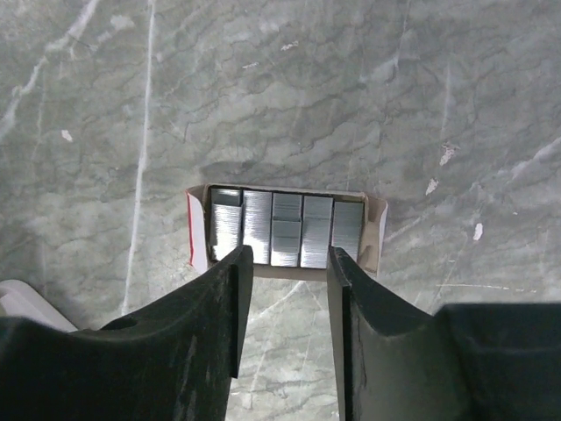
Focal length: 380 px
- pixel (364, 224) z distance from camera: 0.166 metres
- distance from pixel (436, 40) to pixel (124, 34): 0.124 metres
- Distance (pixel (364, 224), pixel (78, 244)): 0.136 metres
